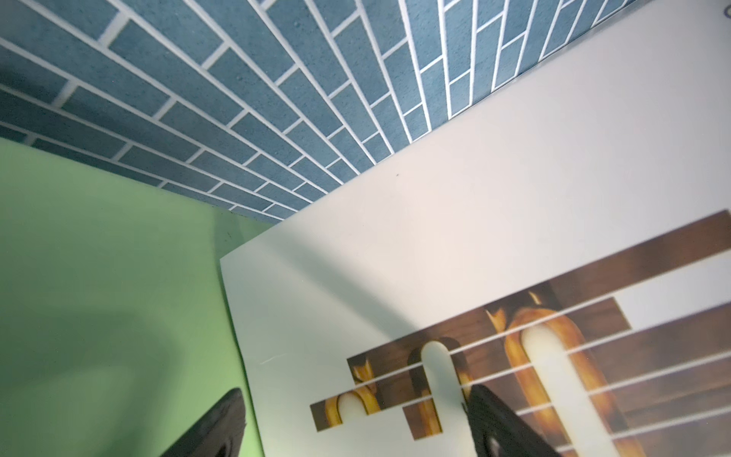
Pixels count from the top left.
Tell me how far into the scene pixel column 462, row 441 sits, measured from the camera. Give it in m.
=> about 0.125 meters
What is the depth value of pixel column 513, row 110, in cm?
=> about 11.2 centimeters
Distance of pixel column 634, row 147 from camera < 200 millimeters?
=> yes
